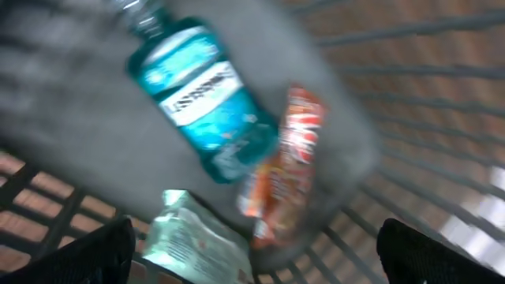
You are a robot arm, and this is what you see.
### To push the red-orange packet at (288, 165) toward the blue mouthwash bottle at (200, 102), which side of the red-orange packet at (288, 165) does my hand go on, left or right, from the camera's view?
right

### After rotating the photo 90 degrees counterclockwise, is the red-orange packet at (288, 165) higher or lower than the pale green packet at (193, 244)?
higher

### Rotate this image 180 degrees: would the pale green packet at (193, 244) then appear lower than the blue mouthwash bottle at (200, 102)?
no

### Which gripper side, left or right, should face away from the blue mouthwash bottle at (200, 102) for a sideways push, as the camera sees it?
right

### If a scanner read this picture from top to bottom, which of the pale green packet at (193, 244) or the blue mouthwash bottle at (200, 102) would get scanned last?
the pale green packet

